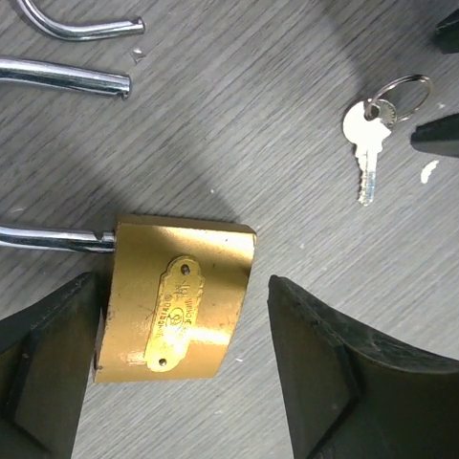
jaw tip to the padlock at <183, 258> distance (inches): 0.7
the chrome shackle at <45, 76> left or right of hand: left
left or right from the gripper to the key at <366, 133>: right
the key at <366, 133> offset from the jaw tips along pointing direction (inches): 1.9
